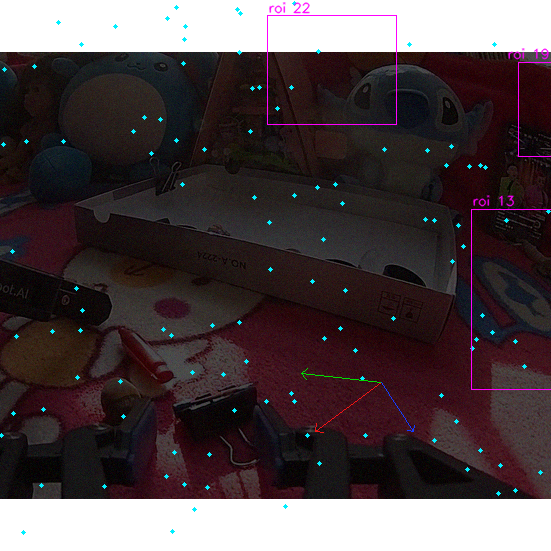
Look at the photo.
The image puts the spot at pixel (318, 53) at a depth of 51.1 cm.
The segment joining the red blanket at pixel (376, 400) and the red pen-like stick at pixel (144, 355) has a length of 11.6 cm.
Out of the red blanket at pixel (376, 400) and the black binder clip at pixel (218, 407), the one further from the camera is the red blanket.
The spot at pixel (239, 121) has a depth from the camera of 49.1 cm.
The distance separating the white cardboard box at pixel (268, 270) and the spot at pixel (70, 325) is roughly 12.8 cm.
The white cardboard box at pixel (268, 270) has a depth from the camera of 26.0 cm.
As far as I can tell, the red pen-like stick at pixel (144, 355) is 18.5 cm from the camera.
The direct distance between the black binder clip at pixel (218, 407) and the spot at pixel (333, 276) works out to 12.0 cm.
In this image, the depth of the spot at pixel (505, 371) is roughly 21.4 cm.
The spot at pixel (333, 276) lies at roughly 24.4 cm from the camera.
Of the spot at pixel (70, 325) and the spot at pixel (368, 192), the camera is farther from the spot at pixel (368, 192).
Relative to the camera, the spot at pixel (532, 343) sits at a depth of 24.4 cm.
